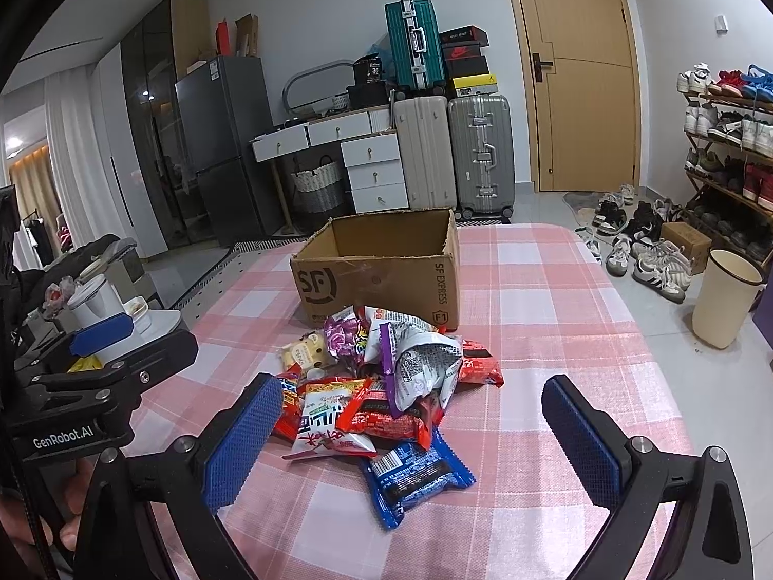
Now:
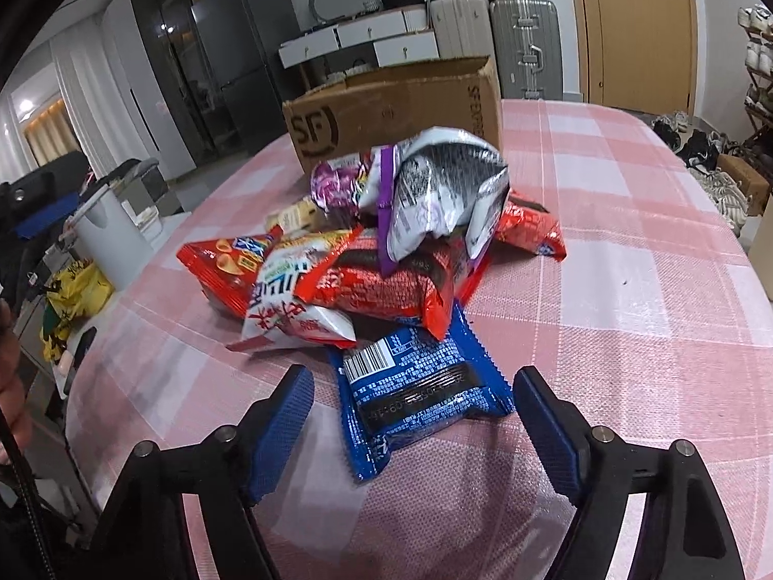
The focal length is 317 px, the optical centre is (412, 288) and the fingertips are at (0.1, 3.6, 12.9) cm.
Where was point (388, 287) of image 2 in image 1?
[396, 423]
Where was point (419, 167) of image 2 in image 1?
[412, 357]
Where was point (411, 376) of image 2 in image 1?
[412, 470]
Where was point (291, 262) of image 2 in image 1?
[329, 404]
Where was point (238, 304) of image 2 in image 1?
[286, 428]
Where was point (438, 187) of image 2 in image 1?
[422, 367]
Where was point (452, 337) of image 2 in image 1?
[433, 446]
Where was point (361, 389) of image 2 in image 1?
[385, 479]
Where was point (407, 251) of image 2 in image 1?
[408, 406]
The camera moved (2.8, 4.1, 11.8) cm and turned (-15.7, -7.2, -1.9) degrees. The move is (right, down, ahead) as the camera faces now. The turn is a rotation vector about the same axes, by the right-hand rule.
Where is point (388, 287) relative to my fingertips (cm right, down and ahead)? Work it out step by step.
In image 1: (396, 423)
Lens distortion: small
With the camera's turn undone = (396, 423) rotated by (15.7, 7.2, 1.9) degrees = (433, 329)
Parallax in x = 433 − 388 = 45 px
Pixels from centre = 433 − 412 = 21 px
Depth = (focal length × move right − pixels from centre × move ahead) / parallax = (317 × 2.8 − 21 × 11.8) / 45 = (887.6 − 247.8) / 45 = 639.8 / 45 = 14.2 cm
Right of the camera = (x − centre x) × depth / focal length = (388 − 412) × 14.2 / 317 = -1.1 cm
Down from the camera = (y − centre y) × depth / focal length = (287 − 288) × 14.2 / 317 = 0.0 cm
From the fingertips = (right, down, depth) − fingertips = (-1.1, 0.0, 14.2) − (0.1, 3.6, 12.9) = (-1.2, -3.6, 1.3) cm
If I closed now, would that point be between the fingertips? no
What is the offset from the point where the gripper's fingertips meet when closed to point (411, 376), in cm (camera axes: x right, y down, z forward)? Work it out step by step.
In image 1: (412, 470)
Lens distortion: large, but it mostly cancels out here
With the camera's turn undone = (412, 470) rotated by (15.7, 7.2, 1.9) degrees = (446, 369)
Parallax in x = 446 − 411 = 35 px
Pixels from centre = 446 − 412 = 34 px
Depth = (focal length × move right − pixels from centre × move ahead) / parallax = (317 × 2.8 − 34 × 11.8) / 35 = (887.6 − 401.2) / 35 = 486.4 / 35 = 13.9 cm
Right of the camera = (x − centre x) × depth / focal length = (411 − 412) × 13.9 / 317 = 0.0 cm
Down from the camera = (y − centre y) × depth / focal length = (376 − 288) × 13.9 / 317 = 3.9 cm
From the fingertips = (right, down, depth) − fingertips = (0.0, 3.9, 13.9) − (0.1, 3.6, 12.9) = (-0.1, 0.3, 1.0) cm
If I closed now, would that point be between the fingertips? maybe
